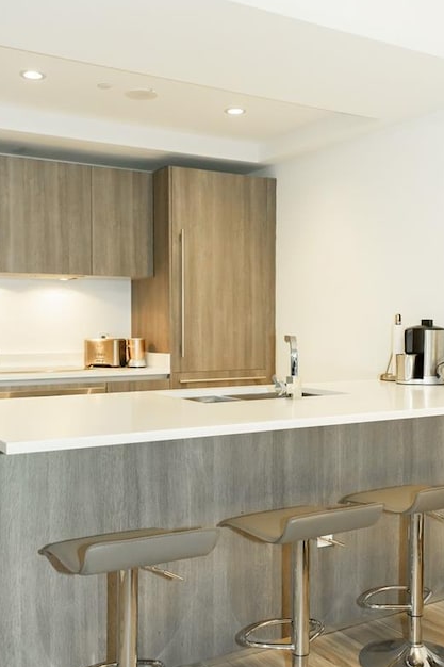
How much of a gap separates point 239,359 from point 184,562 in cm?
283

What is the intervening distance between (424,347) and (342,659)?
1748mm

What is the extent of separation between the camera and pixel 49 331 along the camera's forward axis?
5468 mm

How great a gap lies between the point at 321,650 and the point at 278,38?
246 centimetres

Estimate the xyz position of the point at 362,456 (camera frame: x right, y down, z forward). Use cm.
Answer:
(59, 52, 312)

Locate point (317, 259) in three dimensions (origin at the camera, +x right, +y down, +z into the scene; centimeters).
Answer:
(67, -51, 520)

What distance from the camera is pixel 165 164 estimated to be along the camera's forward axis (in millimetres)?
5579

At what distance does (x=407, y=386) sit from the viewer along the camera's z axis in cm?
391

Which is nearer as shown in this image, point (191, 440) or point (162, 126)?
point (191, 440)

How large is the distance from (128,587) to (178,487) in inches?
23.2

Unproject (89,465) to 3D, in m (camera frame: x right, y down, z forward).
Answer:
(-0.45, 0.45, 2.48)

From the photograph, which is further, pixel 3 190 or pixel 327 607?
pixel 3 190

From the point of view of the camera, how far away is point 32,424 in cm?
238

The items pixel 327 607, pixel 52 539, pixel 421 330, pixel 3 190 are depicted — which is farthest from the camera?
pixel 3 190

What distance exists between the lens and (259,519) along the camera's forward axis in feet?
7.86

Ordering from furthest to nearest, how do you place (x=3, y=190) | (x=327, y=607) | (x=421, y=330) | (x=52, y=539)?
(x=3, y=190)
(x=421, y=330)
(x=327, y=607)
(x=52, y=539)

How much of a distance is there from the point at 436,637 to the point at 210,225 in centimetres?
319

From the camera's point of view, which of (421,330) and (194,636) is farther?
(421,330)

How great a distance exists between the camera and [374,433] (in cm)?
316

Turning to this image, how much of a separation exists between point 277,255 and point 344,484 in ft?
9.26

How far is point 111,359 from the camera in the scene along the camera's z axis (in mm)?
5383

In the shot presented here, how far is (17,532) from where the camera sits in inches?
92.4

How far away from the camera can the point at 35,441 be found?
2081mm
